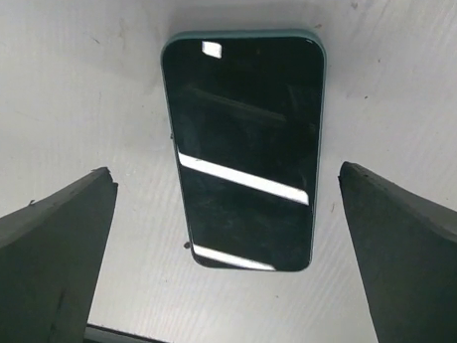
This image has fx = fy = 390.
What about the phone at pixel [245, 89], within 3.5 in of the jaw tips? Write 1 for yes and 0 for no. 1
